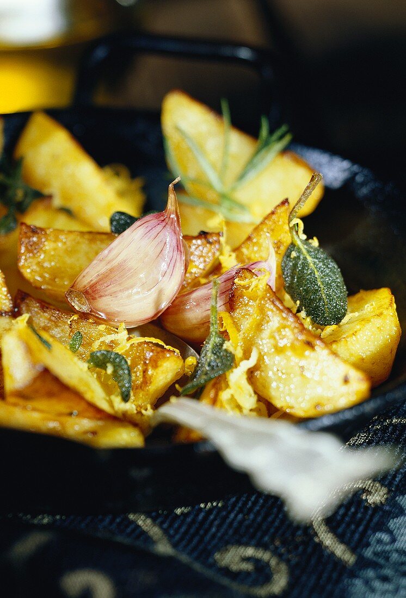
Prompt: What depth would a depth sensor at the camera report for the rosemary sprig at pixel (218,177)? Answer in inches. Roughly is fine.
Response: About 12 inches.

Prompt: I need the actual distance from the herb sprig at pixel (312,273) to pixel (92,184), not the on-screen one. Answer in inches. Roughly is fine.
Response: About 4 inches.

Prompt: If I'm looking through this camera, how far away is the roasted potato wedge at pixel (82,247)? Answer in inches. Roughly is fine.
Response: About 10 inches.

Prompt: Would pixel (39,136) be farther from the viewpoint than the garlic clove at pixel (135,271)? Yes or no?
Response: Yes.

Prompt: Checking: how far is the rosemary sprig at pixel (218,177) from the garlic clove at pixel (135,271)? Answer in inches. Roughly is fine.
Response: About 4 inches.

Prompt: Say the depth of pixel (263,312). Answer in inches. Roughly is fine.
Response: About 9 inches.

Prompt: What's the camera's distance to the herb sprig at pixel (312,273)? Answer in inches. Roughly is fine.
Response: About 9 inches.

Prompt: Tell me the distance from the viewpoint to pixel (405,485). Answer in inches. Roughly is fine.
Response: About 9 inches.

